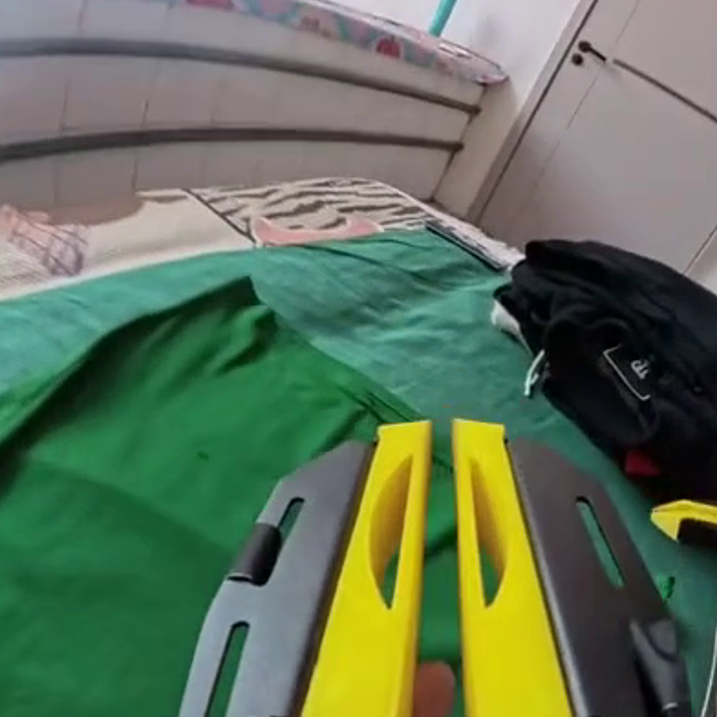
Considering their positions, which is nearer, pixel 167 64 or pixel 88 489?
pixel 88 489

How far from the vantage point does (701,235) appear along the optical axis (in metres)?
2.669

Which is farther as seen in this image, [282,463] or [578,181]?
[578,181]

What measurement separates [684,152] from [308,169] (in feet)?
7.225

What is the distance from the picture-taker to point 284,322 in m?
0.804

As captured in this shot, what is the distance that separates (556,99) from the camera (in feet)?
9.771

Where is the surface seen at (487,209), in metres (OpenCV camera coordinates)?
(0.865, -1.055, 3.466)

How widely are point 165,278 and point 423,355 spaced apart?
43.9cm

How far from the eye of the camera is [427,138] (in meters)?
3.130

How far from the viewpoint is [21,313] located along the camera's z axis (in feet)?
2.067

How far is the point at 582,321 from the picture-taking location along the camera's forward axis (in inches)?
32.72

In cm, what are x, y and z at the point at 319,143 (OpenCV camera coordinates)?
(-21.7, -106.6, 249.1)

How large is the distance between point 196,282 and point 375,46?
205.3 cm

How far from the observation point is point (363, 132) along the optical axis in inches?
105.47

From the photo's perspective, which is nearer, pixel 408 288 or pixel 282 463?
pixel 282 463

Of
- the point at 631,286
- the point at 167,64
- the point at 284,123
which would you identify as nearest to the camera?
the point at 631,286

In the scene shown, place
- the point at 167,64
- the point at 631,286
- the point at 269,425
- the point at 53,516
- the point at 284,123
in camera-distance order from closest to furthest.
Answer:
the point at 53,516
the point at 269,425
the point at 631,286
the point at 167,64
the point at 284,123

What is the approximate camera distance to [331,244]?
1.063 metres

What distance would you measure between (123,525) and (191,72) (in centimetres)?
178.6

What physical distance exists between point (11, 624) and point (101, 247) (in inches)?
25.86

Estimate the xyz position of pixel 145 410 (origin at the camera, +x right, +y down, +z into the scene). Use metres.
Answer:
(-0.249, 0.054, 0.579)

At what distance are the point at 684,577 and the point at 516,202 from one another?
310.7cm

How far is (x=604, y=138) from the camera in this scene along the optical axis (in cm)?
287.8
